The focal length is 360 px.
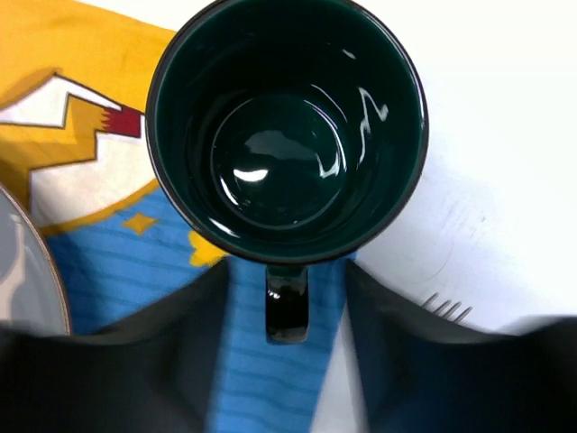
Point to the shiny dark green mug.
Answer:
(288,135)

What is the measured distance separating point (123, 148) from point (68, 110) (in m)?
0.034

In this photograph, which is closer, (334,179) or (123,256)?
(334,179)

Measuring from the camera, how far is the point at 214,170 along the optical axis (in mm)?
158

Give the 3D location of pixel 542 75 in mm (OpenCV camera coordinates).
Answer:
(149, -81, 203)

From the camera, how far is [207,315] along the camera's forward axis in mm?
102

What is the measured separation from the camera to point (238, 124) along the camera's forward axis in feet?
0.515

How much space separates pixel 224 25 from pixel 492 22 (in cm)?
17.2

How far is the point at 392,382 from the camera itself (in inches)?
2.84

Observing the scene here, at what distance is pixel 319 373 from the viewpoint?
7.40 inches

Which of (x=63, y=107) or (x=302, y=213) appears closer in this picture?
(x=302, y=213)

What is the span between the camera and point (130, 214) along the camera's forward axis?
7.25 inches

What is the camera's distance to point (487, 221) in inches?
7.88

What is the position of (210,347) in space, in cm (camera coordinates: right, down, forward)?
(-2.2, 3.9, 10.5)

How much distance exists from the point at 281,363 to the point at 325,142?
0.378 ft

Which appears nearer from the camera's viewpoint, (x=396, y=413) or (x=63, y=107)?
(x=396, y=413)

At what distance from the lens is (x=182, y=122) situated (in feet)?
0.411

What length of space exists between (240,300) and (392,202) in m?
0.105
